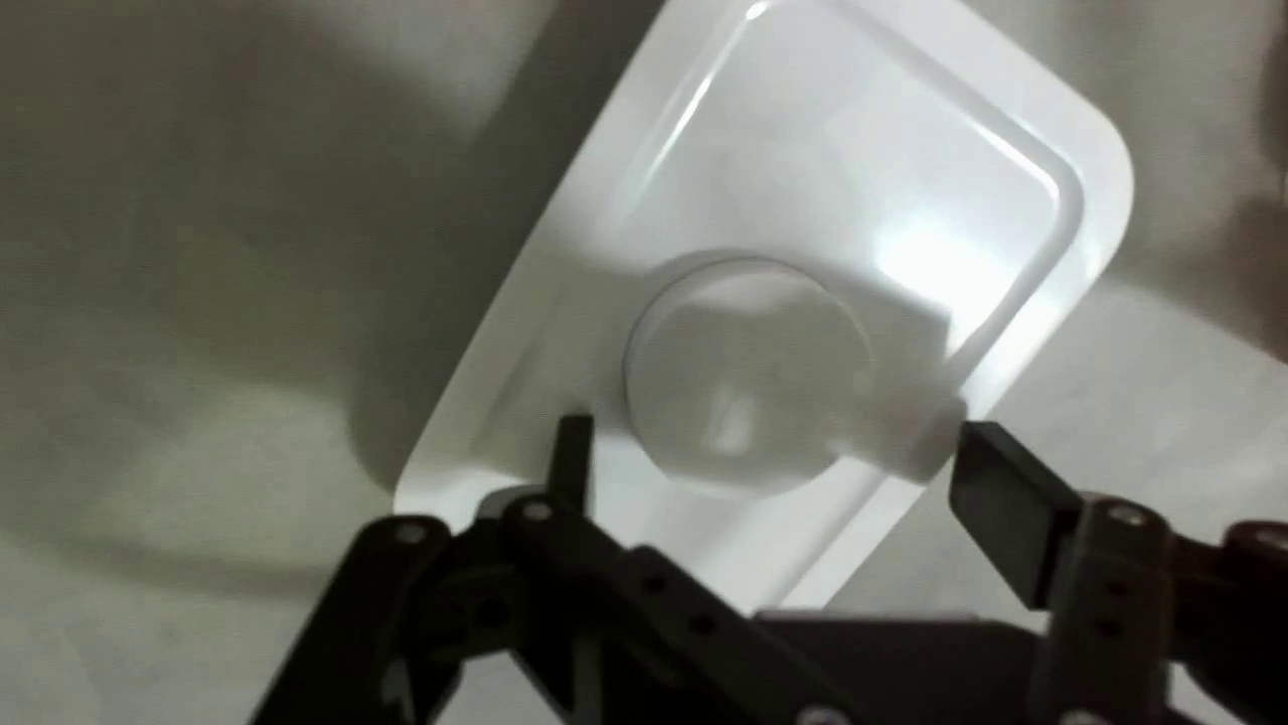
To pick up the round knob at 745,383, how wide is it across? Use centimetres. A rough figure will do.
5 centimetres
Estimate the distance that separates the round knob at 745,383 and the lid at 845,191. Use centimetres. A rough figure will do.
4 centimetres
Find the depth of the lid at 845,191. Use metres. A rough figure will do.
0.15 metres
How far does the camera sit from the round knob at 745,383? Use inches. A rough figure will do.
6 inches
